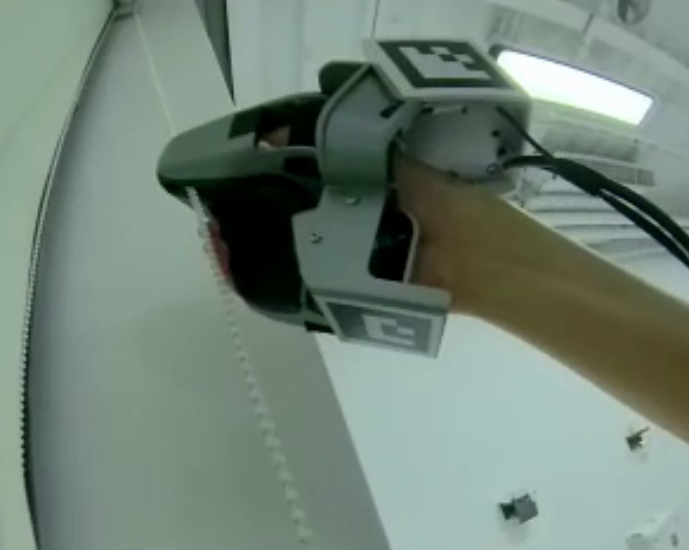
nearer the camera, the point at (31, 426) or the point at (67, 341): point at (31, 426)
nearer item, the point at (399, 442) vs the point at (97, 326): point at (97, 326)
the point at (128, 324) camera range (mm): 264
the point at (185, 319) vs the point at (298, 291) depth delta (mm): 95
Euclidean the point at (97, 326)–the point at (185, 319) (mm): 76
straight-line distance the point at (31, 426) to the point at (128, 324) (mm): 112
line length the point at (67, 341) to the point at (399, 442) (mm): 1794
